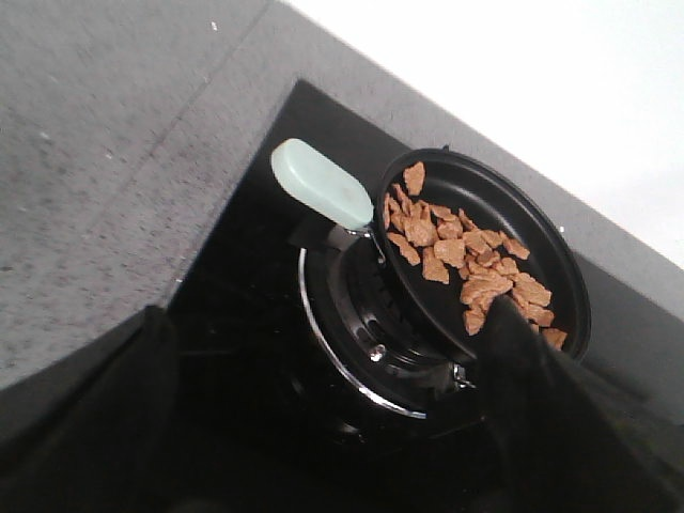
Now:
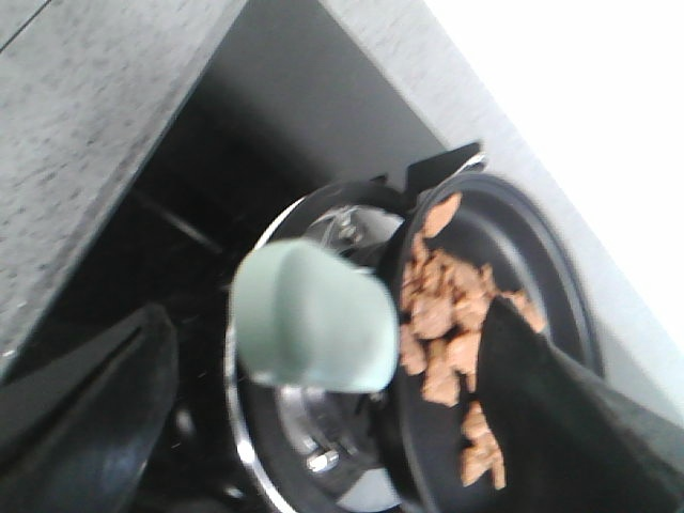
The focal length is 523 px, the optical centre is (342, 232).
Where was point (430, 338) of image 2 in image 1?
[421, 246]
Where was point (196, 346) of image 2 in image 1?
[280, 283]
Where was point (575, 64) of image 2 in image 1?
[532, 96]
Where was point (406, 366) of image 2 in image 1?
[405, 257]
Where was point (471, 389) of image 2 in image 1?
[463, 277]
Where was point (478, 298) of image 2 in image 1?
[453, 221]
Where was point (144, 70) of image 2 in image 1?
[229, 145]
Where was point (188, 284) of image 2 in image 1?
[270, 250]
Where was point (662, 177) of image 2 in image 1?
[648, 162]
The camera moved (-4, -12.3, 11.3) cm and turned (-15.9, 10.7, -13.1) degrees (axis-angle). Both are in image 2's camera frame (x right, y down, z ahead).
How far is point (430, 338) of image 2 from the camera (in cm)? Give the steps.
Same point in image 1: (421, 246)
Lens distortion: small
With the camera's turn undone = (421, 246) rotated by (15.9, -10.7, 13.1) degrees = (335, 106)
Shift in y = 106 − 338 = -232 px
Pixels from centre = 106 − 232 = -126 px
Depth = (focal length × move down − pixels from centre × move ahead) ÷ shift = (523 × (-12.3) − (-126) × 11.3) ÷ (-232) = (-6432.9 − (-1423.8)) ÷ (-232) = -5009.1 ÷ (-232) = 21.6 cm
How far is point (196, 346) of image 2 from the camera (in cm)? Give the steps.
Same point in image 1: (280, 283)
Lens distortion: small
With the camera's turn undone = (280, 283) rotated by (15.9, -10.7, 13.1) degrees = (182, 108)
Shift in y = 108 − 346 = -238 px
Pixels from centre = 108 − 232 = -124 px
Depth = (focal length × move down − pixels from centre × move ahead) ÷ shift = (523 × (-12.3) − (-124) × 11.3) ÷ (-238) = (-6432.9 − (-1401.2)) ÷ (-238) = -5031.7 ÷ (-238) = 21.1 cm
